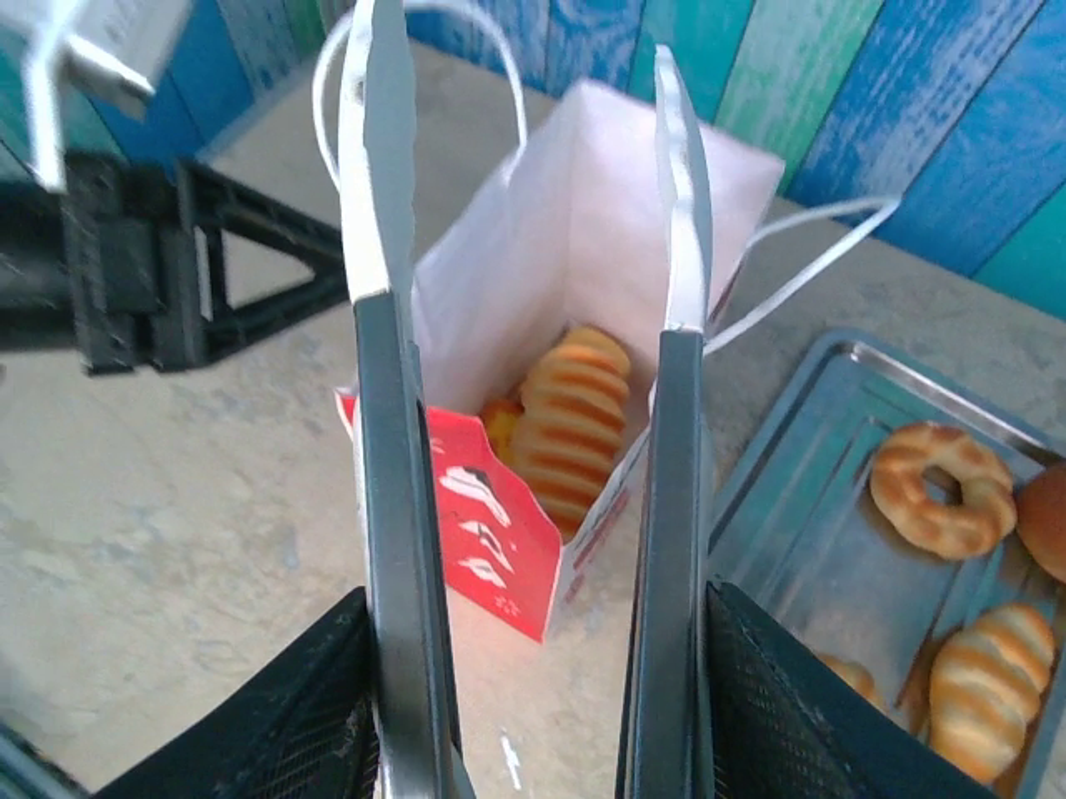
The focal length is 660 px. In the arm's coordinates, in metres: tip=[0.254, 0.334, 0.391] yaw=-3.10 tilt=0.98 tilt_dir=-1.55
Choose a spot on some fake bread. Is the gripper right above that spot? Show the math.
Fake bread: pixel (558, 425)
Spot straight below the gripper: (527, 716)
Gap right in the picture ≈ 0.016 m
Gap up in the picture ≈ 0.153 m
Picture right, in the arm's axes = (cos(yaw), sin(yaw)) = (cos(-3.10), sin(-3.10)) = (-0.999, -0.042)
Picture up, in the arm's axes = (-sin(yaw), cos(yaw)) = (0.042, -0.999)
Move = gap right · picture right + gap up · picture up = 0.016 · (-0.999, -0.042) + 0.153 · (0.042, -0.999) = (-0.010, -0.154) m
Target = tip + move = (0.254, 0.334) + (-0.010, -0.154) = (0.244, 0.180) m
Distance to move = √((-0.010)² + (-0.154)²) = 0.154 m
Lined up (within 0.02 m)? 0.154 ≥ 0.02, so no
